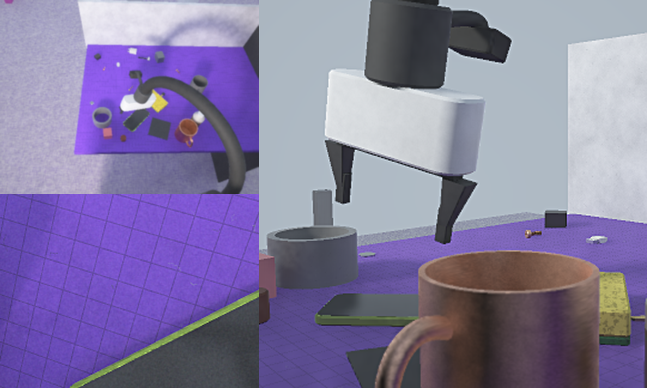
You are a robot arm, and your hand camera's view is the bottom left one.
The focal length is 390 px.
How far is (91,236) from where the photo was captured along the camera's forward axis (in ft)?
0.736

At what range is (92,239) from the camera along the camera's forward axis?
22.5 centimetres

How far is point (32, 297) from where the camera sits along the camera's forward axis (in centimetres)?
23.8

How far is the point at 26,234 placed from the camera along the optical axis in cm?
23.1

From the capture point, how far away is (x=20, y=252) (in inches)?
9.21

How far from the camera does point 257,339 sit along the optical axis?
0.684ft

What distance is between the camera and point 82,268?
22.8 centimetres
